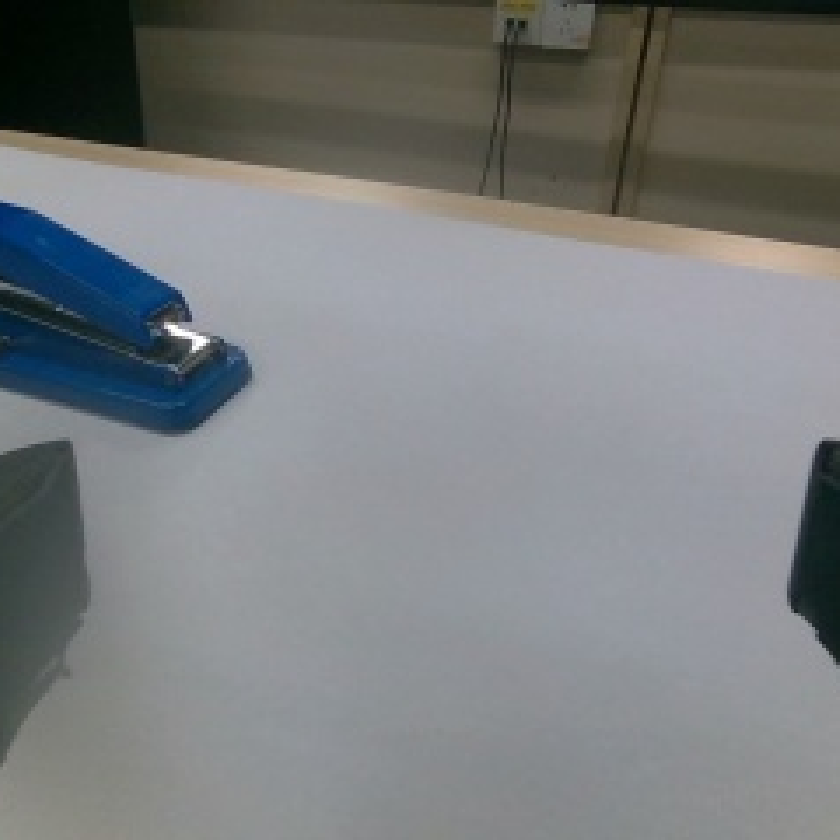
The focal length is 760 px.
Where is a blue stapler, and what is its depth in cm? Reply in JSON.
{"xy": [61, 327], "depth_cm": 28.2}
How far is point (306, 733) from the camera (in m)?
0.172
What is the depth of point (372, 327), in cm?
32.7
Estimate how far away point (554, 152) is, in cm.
145.4
